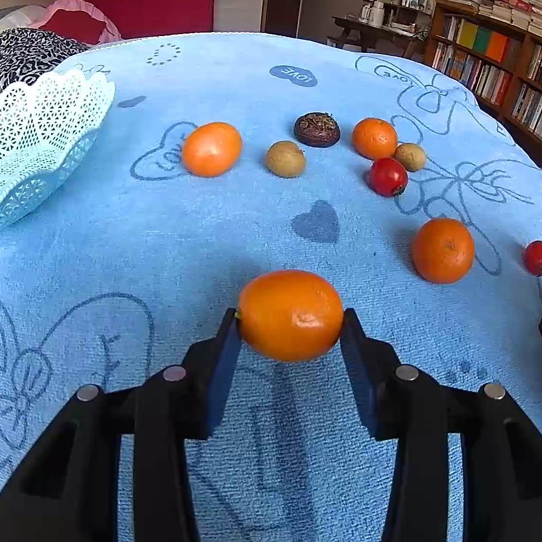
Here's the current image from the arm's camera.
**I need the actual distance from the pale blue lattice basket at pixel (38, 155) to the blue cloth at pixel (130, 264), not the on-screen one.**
The distance is about 6.7 inches.

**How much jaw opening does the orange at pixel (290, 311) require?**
1.5 inches, roughly.

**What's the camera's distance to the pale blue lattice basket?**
Its depth is about 7.4 inches.

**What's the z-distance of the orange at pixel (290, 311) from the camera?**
It's roughly 4.0 inches from the lens.

